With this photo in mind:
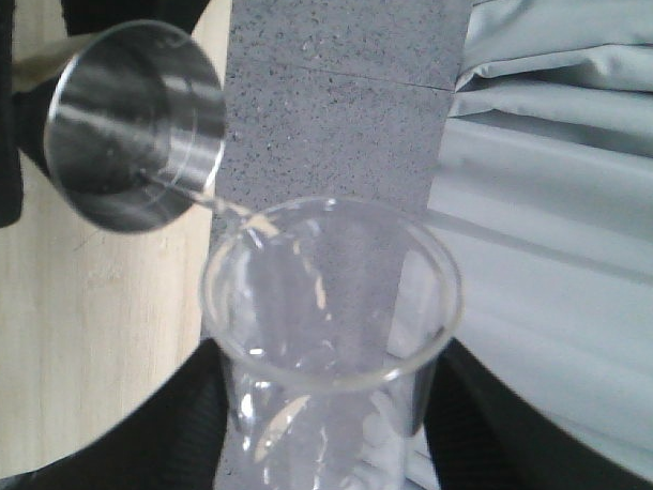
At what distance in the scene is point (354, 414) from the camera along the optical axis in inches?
4.52

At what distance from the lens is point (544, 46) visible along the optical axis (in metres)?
0.481

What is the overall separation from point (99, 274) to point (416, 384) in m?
0.208

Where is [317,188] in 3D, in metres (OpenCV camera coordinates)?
(-0.007, -0.045, 0.420)

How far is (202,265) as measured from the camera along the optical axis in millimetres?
323

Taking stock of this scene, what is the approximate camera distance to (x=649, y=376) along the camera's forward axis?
492 millimetres

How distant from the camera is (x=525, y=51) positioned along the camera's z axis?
19.42 inches

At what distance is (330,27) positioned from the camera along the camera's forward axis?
14.43 inches

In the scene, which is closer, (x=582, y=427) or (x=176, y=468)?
(x=176, y=468)

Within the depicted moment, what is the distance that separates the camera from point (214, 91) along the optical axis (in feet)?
0.412

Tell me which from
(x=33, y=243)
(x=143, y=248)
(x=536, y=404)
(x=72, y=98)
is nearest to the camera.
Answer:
(x=72, y=98)

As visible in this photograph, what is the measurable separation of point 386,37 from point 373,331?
1.093 ft

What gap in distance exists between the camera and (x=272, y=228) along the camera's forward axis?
116mm

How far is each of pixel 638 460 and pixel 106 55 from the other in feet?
1.961

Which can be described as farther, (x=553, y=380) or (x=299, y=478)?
(x=553, y=380)

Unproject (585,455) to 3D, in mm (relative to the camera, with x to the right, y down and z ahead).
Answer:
(35, 28, 72)

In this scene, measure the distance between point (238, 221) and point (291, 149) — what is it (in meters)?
0.277

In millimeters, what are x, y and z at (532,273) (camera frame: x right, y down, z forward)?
(222, 30, 564)

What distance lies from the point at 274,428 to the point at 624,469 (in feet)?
0.227

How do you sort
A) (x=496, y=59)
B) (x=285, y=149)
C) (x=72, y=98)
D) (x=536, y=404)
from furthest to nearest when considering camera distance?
(x=536, y=404)
(x=496, y=59)
(x=285, y=149)
(x=72, y=98)

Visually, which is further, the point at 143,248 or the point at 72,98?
the point at 143,248

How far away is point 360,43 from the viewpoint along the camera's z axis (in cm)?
39.9

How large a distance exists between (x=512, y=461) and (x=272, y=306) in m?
0.070
